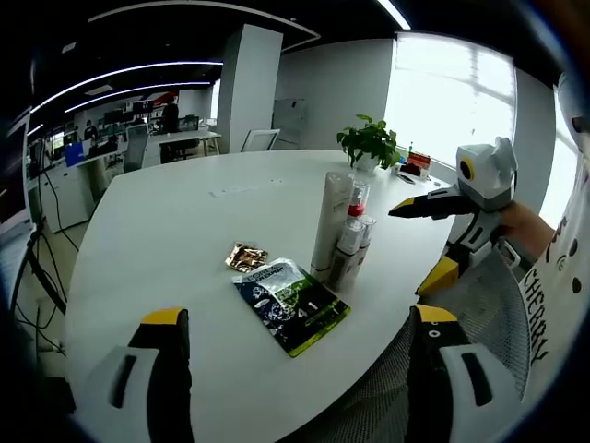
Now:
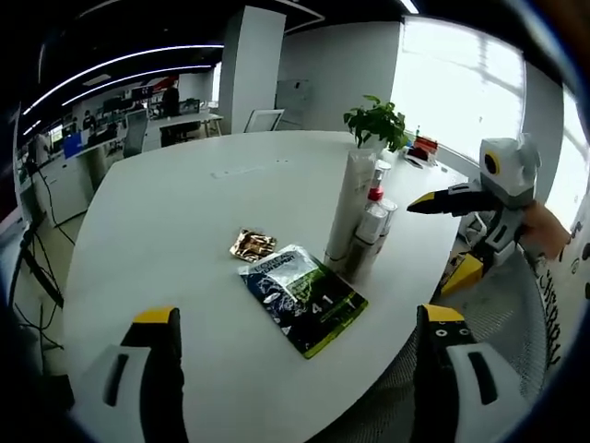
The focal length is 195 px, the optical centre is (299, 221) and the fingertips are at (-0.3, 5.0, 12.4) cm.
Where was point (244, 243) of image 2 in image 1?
[238, 255]
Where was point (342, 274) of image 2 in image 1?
[327, 284]
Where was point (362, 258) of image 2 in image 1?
[344, 269]
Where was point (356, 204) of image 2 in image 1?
[335, 220]
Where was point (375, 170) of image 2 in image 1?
[354, 188]
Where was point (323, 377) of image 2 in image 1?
[308, 374]
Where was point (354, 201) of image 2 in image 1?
[333, 218]
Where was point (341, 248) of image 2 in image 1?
[324, 260]
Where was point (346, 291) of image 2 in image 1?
[330, 298]
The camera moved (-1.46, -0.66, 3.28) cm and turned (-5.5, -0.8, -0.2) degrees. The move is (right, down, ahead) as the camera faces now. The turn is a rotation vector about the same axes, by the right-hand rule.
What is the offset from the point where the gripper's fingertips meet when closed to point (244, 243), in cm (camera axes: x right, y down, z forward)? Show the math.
Same point in image 1: (238, 255)
Lens distortion: small
Corrected for the turn = (238, 255) rotated by (5.5, 0.8, 0.2) degrees = (242, 236)
Shift in y = 236 - 243 = -7 px, too small to triangulate
Depth by eye ≈ 31.8 cm
Right of the camera ≈ -9.3 cm
Down from the camera ≈ 3.8 cm
From the fingertips = (right, down, depth) - fingertips = (-9.3, 3.8, 31.8) - (-0.3, 5.0, 12.4) = (-9.0, -1.2, 19.4) cm
If I closed now, would that point be between the fingertips? no
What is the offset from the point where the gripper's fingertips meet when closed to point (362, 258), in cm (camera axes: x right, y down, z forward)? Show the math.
Same point in image 1: (344, 269)
Lens distortion: too large to triangulate
Depth by eye ≈ 24.5 cm
Right of the camera ≈ 8.4 cm
Down from the camera ≈ 5.0 cm
From the fingertips = (right, down, depth) - fingertips = (8.4, 5.0, 24.5) - (-0.3, 5.0, 12.4) = (8.7, 0.0, 12.1) cm
If I closed now, would that point be between the fingertips? no
